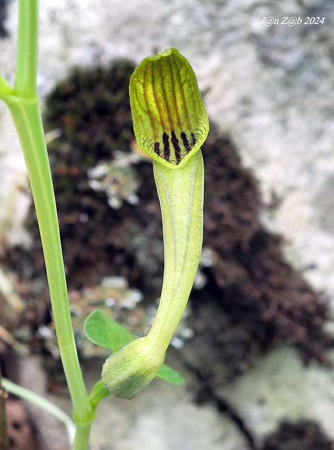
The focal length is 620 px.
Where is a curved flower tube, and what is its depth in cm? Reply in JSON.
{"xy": [178, 197], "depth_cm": 7.3}
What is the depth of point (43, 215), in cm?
6.7
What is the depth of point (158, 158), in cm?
7.4
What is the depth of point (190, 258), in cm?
7.2
